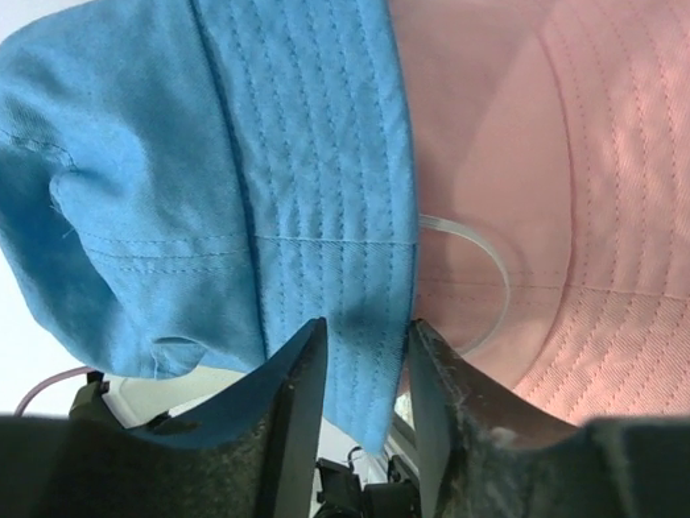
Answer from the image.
the point at x=615, y=178 camera depth: 14 cm.
distance camera to the point at x=618, y=411: 15 cm.
closer to viewer the point at x=350, y=162 vs the point at x=149, y=414: The point at x=350, y=162.
farther target (the point at x=129, y=73, the point at x=451, y=28): The point at x=451, y=28.
estimated depth of the point at x=127, y=111: 13 cm.
